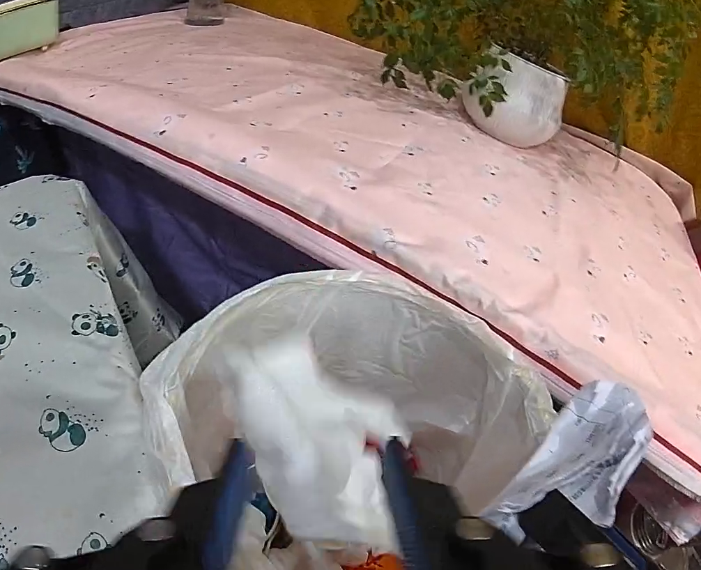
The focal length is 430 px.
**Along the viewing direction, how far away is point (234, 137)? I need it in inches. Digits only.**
14.6

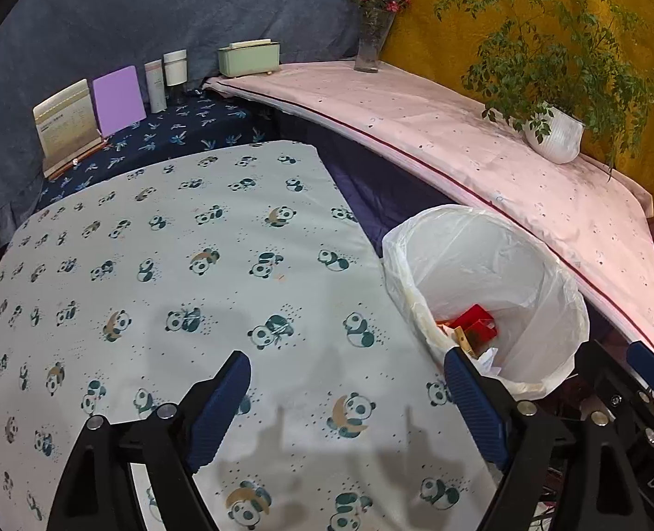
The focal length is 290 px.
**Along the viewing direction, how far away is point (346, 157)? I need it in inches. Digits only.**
27.3

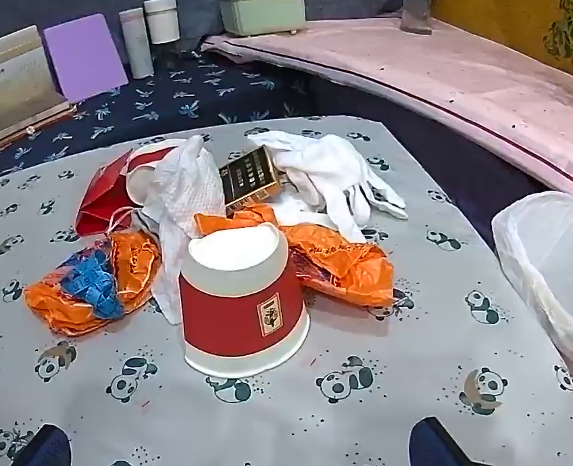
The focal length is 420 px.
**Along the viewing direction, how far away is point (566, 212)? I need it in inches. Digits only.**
15.4

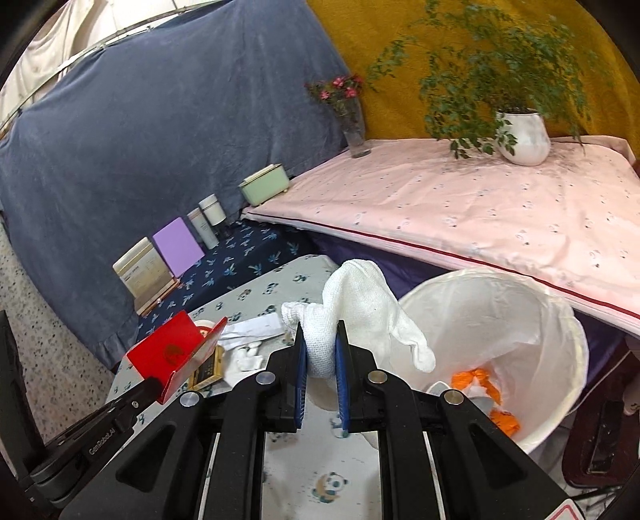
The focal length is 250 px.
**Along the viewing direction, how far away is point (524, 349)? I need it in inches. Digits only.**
10.1

